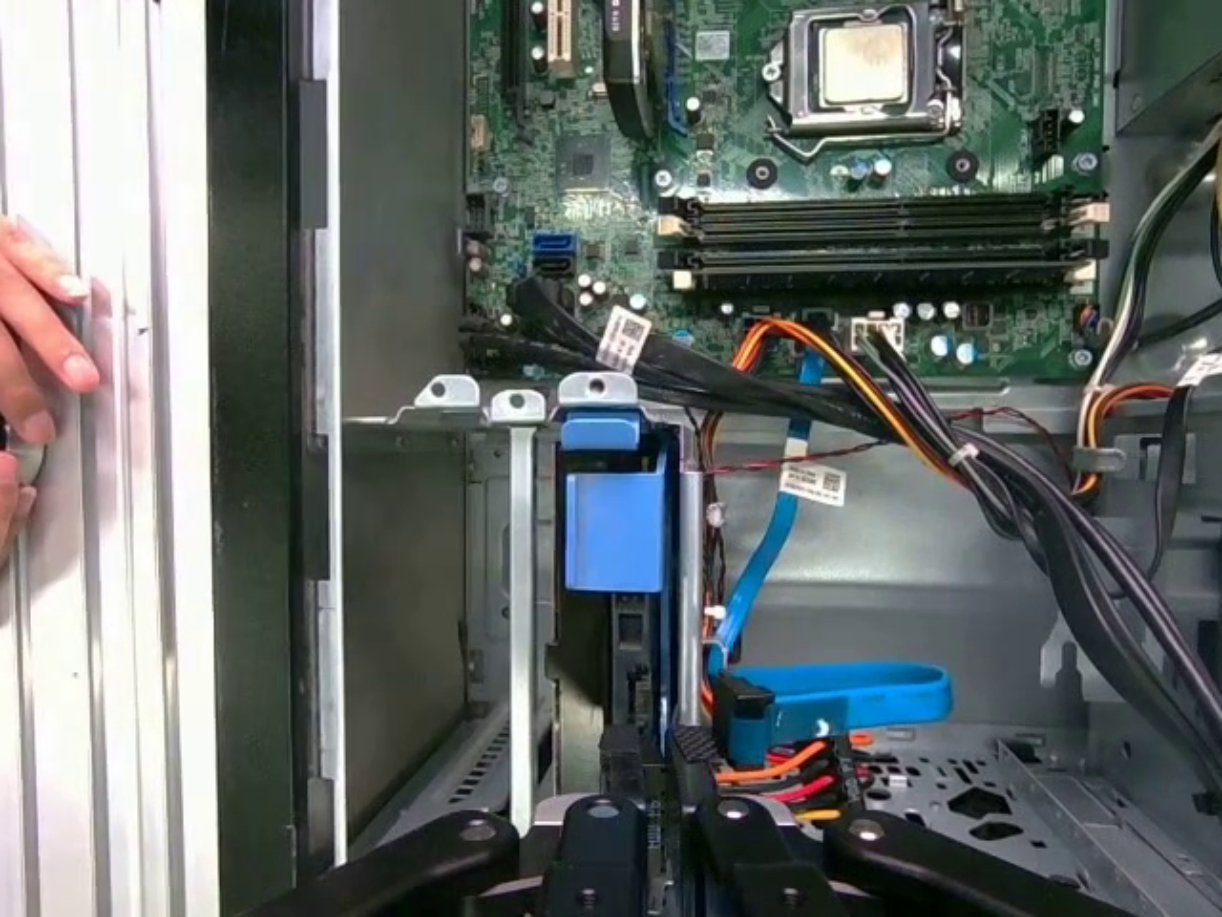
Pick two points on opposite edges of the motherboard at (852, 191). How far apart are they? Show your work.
True size ~ 24.4 cm
Edges: (468, 191), (1100, 191)
Size in the image = 1100 - 468 = 632 px
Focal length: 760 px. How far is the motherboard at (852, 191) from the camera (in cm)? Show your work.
Distance = focal length * true size / size in the image = 760 * 24.4 / 632 = 29.3 cm
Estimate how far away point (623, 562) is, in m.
0.168
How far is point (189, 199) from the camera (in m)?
0.355
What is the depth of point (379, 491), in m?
0.238
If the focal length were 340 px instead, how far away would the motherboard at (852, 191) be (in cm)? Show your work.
Distance = focal length * true size / size in the image = 340 * 24.4 / 632 = 13.1 cm
